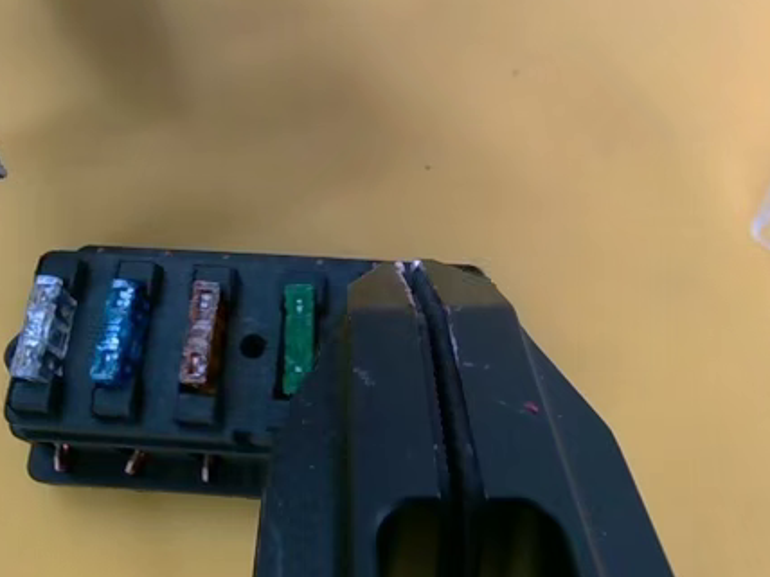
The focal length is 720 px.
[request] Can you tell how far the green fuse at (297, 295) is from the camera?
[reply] In camera coordinates, the green fuse at (297, 295) has a depth of 5.5 inches.
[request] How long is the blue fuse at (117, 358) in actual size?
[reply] The object referred to as the blue fuse at (117, 358) is roughly 0.8 inches long.
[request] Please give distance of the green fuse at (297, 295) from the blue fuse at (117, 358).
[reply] Measured in 3D, the distance from the green fuse at (297, 295) to the blue fuse at (117, 358) is 1.4 inches.
